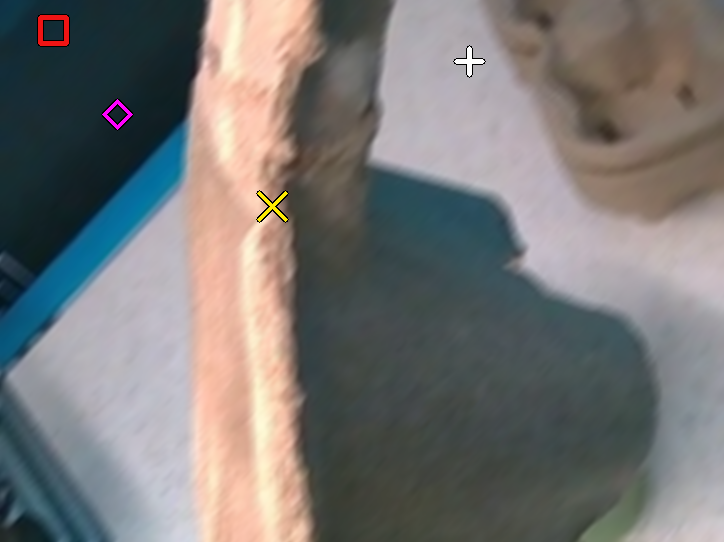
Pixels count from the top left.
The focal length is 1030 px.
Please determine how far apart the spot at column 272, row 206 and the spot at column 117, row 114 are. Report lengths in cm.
82.4 cm
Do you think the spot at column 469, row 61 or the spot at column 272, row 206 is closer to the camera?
the spot at column 272, row 206
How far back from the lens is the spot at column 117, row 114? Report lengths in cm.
87.2 cm
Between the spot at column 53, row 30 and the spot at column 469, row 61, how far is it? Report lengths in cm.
33.0 cm
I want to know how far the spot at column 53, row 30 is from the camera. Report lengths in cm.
80.5 cm
